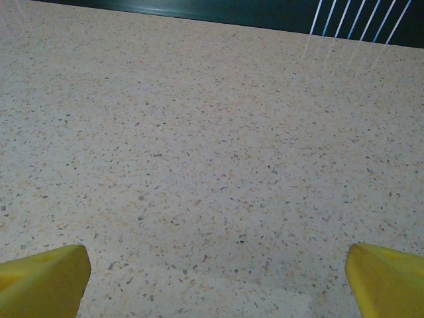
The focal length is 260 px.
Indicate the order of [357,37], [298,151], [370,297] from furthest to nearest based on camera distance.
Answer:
[357,37] > [298,151] > [370,297]

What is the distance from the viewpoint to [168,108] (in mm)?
268

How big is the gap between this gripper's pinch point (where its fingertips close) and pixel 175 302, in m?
0.083

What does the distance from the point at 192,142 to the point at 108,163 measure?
7.5 cm

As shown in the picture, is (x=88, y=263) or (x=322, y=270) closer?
(x=88, y=263)

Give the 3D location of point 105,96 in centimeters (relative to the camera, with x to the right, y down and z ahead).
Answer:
(-11.7, -7.0, 27.9)

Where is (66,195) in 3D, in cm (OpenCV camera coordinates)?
(-11.4, 2.6, 19.9)

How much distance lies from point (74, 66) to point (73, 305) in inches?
12.13

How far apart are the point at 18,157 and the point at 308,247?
24.6 cm

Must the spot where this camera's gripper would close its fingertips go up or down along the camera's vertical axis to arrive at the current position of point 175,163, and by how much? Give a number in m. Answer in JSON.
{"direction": "up", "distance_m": 0.033}

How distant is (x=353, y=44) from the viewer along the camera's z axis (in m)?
0.375

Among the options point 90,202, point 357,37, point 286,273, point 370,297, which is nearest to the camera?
point 370,297

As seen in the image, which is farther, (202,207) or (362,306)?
(202,207)

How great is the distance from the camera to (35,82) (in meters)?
0.291

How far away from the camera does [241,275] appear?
0.544 ft

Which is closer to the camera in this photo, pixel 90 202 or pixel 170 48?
pixel 90 202

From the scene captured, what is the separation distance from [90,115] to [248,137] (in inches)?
6.22

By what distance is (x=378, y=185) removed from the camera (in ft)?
0.707

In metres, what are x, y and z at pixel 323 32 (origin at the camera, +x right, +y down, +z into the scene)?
(0.170, -0.198, 0.394)

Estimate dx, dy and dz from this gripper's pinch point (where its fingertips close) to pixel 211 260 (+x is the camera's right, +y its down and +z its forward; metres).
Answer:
(-0.002, 0.031, 0.078)

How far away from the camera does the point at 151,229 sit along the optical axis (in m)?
0.184

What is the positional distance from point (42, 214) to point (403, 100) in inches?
14.67

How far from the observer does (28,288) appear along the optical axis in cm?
6.6

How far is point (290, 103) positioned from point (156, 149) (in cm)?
15.3

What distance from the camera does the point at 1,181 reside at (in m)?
0.205

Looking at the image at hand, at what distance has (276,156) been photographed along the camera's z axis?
23.2 centimetres

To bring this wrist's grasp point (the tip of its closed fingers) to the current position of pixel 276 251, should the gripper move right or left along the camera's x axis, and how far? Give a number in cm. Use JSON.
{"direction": "right", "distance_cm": 4.2}
